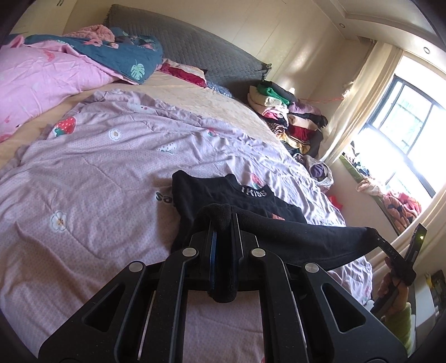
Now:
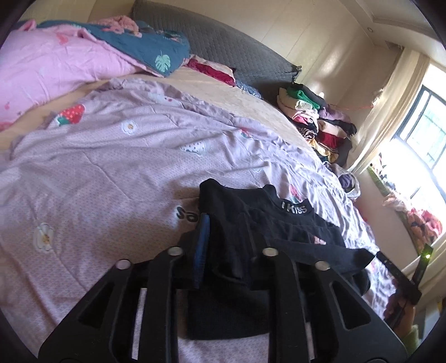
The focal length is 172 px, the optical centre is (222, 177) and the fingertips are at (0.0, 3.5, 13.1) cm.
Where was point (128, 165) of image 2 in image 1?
[118, 164]
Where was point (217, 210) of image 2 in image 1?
[185, 192]
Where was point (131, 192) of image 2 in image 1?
[122, 183]
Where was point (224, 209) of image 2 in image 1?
[190, 192]
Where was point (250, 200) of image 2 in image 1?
[213, 186]
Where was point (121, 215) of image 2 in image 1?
[116, 199]
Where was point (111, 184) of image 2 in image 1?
[107, 179]
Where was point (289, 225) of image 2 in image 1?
[247, 204]
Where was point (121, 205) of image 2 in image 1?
[115, 192]
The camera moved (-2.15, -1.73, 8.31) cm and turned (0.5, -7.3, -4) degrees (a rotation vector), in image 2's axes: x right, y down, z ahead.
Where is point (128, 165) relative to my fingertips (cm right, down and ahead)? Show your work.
Same point in image 1: (118, 164)
Lens distortion: too large to triangulate
Depth by eye: about 22.7 cm
Right of the camera: about -13.9 cm
Down from the camera: about -1.8 cm
Offset = (right, down, depth) - fingertips = (-13.9, -1.8, 22.7) - (0.0, 3.5, 13.1) = (-13.9, -5.3, 9.6) cm
Between the fingers? no
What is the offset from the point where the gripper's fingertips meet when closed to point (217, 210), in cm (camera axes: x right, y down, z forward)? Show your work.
Same point in image 1: (185, 192)
Lens distortion: small
Without the rotation = (185, 192) rotated by (-0.5, 7.3, 4) degrees = (206, 191)
Shift in y = 191 - 210 = -19 px
Pixels from centre = 191 - 177 = 14 px
Depth = (focal length * move down - pixels from centre * move ahead) / shift = (172 * (-1.73) - 14 * 8.31) / (-19) = (-297.56 - 116.34) / (-19) = -413.9 / (-19) = 21.8 cm
Right of the camera = (x - centre x) * depth / focal length = (217 - 222) * 21.8 / 172 = -0.6 cm
Down from the camera = (y - centre y) * depth / focal length = (210 - 177) * 21.8 / 172 = 4.2 cm
Offset = (right, down, depth) - fingertips = (-0.6, 4.2, 21.8) - (0.0, 3.5, 13.1) = (-0.6, 0.7, 8.7) cm
Between the fingers? no
